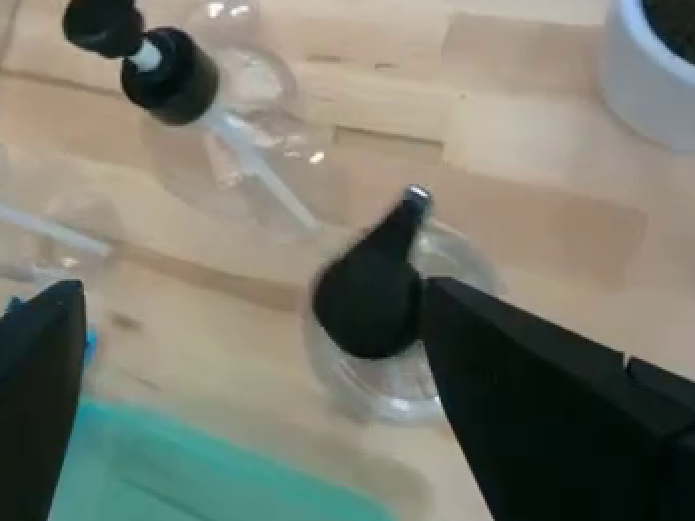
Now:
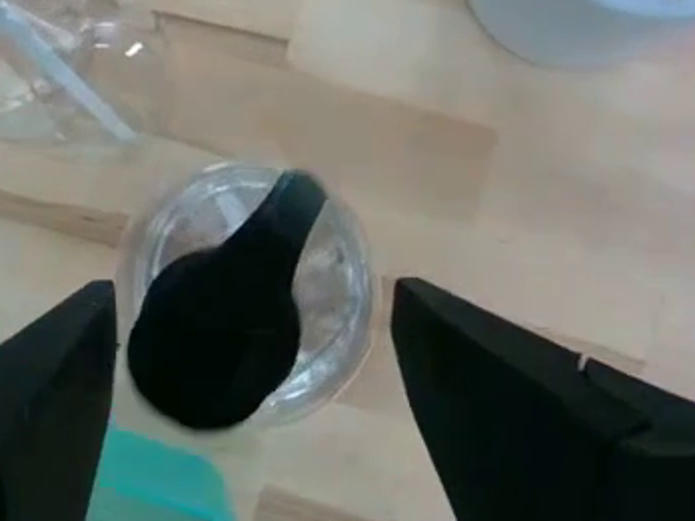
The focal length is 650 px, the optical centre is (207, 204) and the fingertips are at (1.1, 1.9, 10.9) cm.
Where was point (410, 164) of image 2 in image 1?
[557, 239]
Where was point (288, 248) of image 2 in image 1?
[402, 230]
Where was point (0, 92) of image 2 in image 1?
[220, 175]
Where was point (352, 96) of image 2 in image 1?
[501, 184]
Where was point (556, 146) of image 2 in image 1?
out of view
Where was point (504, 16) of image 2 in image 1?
[634, 110]
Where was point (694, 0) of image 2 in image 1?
out of view
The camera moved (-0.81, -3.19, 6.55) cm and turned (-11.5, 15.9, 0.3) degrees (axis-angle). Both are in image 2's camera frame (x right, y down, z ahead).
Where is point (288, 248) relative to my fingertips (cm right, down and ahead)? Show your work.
Same point in image 1: (402, 230)
Lens distortion: small
Corrected for the turn = (402, 230) rotated by (11.5, -15.9, -0.3) degrees = (216, 99)
Shift in y = 99 - 248 = -149 px
Pixels from centre = 99 - 204 = -105 px
Depth = (focal length × move down - pixels from centre × move ahead) / shift = (650 × (-3.19) - (-105) × 6.55) / (-149) = (-2073.5 - (-687.75)) / (-149) = -1385.75 / (-149) = 9.3 cm
Right of the camera = (x - centre x) × depth / focal length = (288 - 207) × 9.3 / 650 = 1.2 cm
Down from the camera = (y - centre y) × depth / focal length = (248 - 204) × 9.3 / 650 = 0.6 cm
From the fingertips = (right, down, depth) - fingertips = (1.2, 0.6, 9.3) - (1.1, 1.9, 10.9) = (0.1, -1.3, -1.6) cm
Between the fingers? maybe
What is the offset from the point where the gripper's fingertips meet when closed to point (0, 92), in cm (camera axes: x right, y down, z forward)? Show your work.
Same point in image 1: (220, 175)
Lens distortion: small
Corrected for the turn = (220, 175) rotated by (11.5, -15.9, -0.3) degrees = (32, 37)
Shift in y = 37 - 92 = -55 px
Pixels from centre = 37 - 204 = -167 px
Depth = (focal length × move down - pixels from centre × move ahead) / shift = (650 × (-3.19) - (-167) × 6.55) / (-55) = (-2073.5 - (-1093.85)) / (-55) = -979.65 / (-55) = 17.8 cm
Right of the camera = (x - centre x) × depth / focal length = (0 - 207) × 17.8 / 650 = -5.7 cm
Down from the camera = (y - centre y) × depth / focal length = (92 - 204) × 17.8 / 650 = -3.1 cm
From the fingertips = (right, down, depth) - fingertips = (-5.7, -3.1, 17.8) - (1.1, 1.9, 10.9) = (-6.8, -5.0, 6.9) cm
Between the fingers? no
